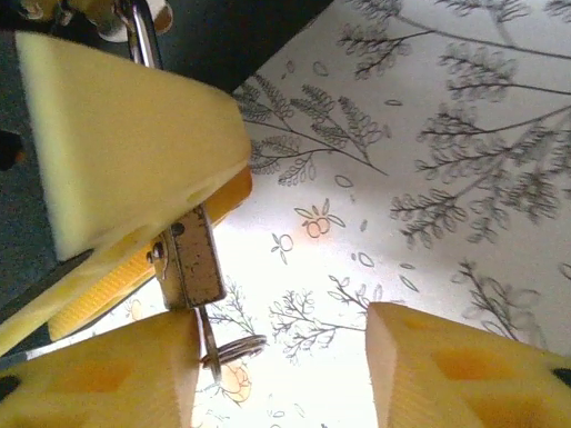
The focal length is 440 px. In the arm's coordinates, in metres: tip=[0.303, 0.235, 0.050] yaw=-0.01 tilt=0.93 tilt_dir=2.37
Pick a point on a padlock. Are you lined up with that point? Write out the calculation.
Padlock: pixel (194, 267)
Going straight down, the gripper lands at: (377, 302)
Error right in the picture ≈ -0.003 m
Error up in the picture ≈ 0.014 m
Picture right, in the arm's axes = (cos(yaw), sin(yaw)) = (cos(-0.01), sin(-0.01)) = (1.000, -0.010)
Picture up, in the arm's axes = (-sin(yaw), cos(yaw)) = (0.010, 1.000)
Move = error right × picture right + error up × picture up = -0.003 × (1.000, -0.010) + 0.014 × (0.010, 1.000) = (-0.003, 0.014) m
Target = tip + move = (0.303, 0.235) + (-0.003, 0.014) = (0.300, 0.249) m
Distance to move = √((-0.003)² + 0.014²) = 0.014 m
Lined up (within 0.02 m)? 0.014 < 0.02, so yes
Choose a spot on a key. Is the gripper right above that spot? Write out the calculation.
Key: pixel (206, 331)
Going straight down, the gripper lands at: (377, 302)
Error right in the picture ≈ -0.011 m
Error up in the picture ≈ -0.001 m
Picture right, in the arm's axes = (cos(yaw), sin(yaw)) = (cos(-0.01), sin(-0.01)) = (1.000, -0.010)
Picture up, in the arm's axes = (-sin(yaw), cos(yaw)) = (0.010, 1.000)
Move = error right × picture right + error up × picture up = -0.011 × (1.000, -0.010) + (-0.001) × (0.010, 1.000) = (-0.011, -0.001) m
Target = tip + move = (0.303, 0.235) + (-0.011, -0.001) = (0.292, 0.234) m
Distance to move = √((-0.011)² + (-0.001)²) = 0.011 m
Lined up (within 0.02 m)? 0.011 < 0.02, so yes
